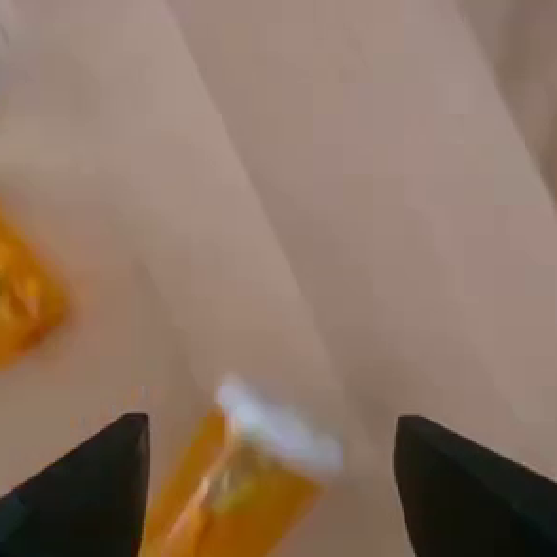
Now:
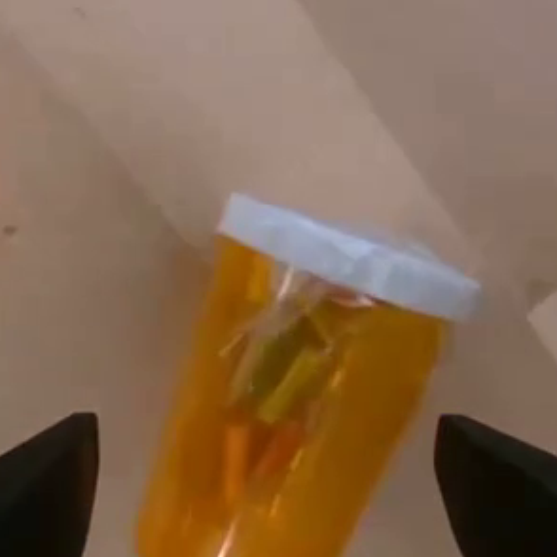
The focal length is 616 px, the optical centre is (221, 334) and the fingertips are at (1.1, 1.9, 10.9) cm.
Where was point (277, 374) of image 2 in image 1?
[228, 487]
